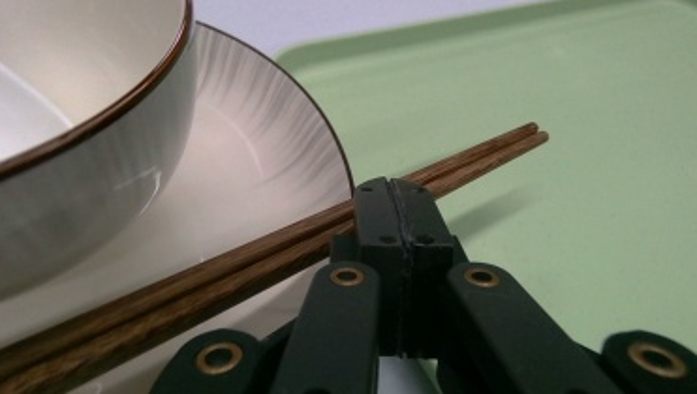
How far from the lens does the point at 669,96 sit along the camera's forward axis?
9.57 inches

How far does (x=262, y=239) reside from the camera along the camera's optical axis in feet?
0.316

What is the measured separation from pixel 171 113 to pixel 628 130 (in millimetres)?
226

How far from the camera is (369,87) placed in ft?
0.645

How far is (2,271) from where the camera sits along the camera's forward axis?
0.237ft

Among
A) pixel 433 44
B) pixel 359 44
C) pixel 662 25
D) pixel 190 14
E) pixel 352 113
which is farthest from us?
pixel 662 25

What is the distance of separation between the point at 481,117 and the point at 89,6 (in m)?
0.163

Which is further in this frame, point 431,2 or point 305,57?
point 431,2

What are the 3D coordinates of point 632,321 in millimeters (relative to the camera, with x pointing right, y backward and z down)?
(104, -147, 46)

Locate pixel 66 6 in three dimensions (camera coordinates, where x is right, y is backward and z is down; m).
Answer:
(-0.084, -0.122, -0.057)

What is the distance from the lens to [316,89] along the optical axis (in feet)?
0.619

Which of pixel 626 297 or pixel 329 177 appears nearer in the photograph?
pixel 329 177

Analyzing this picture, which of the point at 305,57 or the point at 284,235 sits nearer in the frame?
the point at 284,235

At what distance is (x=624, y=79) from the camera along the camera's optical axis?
0.245m

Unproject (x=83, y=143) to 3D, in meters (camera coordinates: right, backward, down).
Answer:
(-0.042, -0.065, -0.009)

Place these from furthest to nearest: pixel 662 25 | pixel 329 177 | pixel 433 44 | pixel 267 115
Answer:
pixel 662 25 > pixel 433 44 > pixel 267 115 > pixel 329 177

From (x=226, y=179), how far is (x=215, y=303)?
2.64 inches

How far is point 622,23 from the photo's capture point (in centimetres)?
28.9

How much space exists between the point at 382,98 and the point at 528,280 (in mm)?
102

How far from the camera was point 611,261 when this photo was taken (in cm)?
16.2

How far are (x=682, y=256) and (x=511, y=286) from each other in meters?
0.152

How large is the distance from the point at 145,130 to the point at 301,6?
0.614ft

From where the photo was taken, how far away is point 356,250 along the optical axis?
8.4 centimetres
